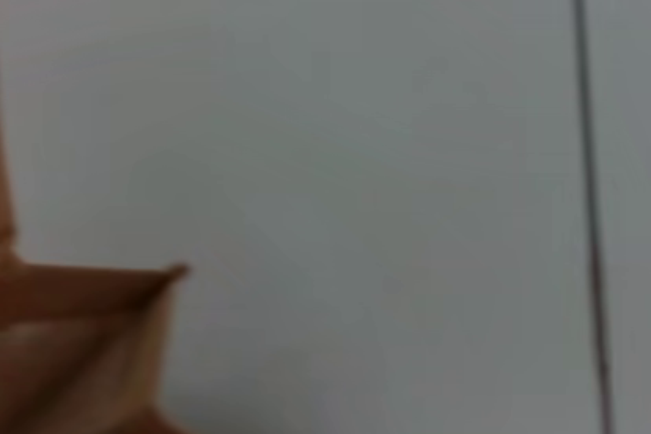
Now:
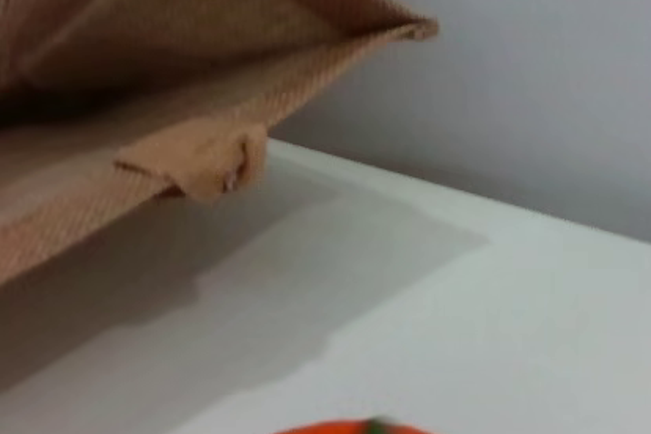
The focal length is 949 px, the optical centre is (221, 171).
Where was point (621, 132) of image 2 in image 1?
out of view
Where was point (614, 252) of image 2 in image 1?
out of view
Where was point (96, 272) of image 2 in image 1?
out of view
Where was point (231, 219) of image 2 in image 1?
out of view
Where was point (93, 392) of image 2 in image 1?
out of view
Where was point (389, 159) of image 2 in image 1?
out of view
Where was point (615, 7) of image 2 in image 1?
out of view
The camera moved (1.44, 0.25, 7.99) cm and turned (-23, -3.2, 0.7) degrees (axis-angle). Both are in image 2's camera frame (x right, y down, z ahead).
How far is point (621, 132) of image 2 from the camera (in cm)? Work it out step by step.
Same point in image 1: out of view, so can't triangulate
Depth ≈ 40.7 cm
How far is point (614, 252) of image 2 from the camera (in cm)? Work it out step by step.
Same point in image 1: out of view, so can't triangulate
Depth ≈ 37.6 cm
